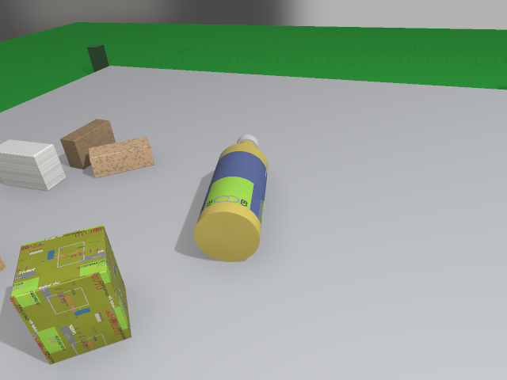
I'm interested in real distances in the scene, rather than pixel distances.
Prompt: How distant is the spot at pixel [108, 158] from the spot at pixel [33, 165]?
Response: approx. 0.089 m

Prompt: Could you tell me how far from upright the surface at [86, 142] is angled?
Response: approx. 0 deg

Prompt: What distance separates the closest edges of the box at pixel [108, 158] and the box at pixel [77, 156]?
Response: approx. 0.010 m

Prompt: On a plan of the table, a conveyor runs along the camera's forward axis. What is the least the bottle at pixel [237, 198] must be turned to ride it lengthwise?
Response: approx. 7 deg

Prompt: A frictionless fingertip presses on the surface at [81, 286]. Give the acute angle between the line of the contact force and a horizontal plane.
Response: approx. 0 deg

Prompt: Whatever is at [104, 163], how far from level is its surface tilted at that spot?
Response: approx. 90 deg

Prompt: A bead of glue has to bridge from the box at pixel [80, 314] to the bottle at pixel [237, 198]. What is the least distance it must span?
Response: approx. 0.071 m

